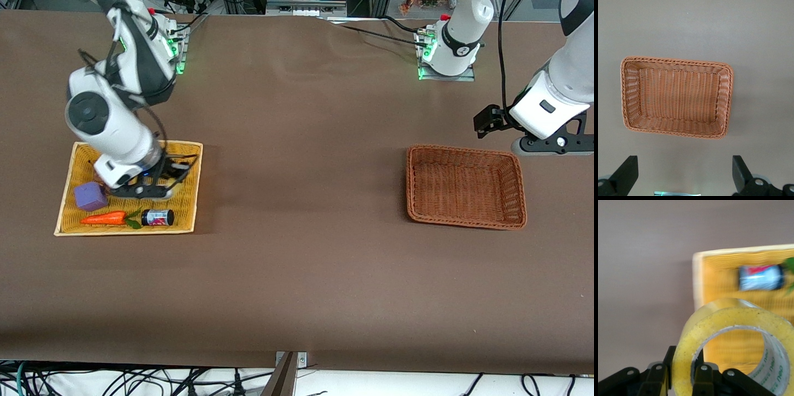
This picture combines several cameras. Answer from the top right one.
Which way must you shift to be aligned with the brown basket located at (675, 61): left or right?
Left.
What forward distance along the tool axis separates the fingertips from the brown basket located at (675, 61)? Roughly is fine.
294 mm.
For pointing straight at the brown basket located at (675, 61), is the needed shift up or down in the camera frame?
Up.
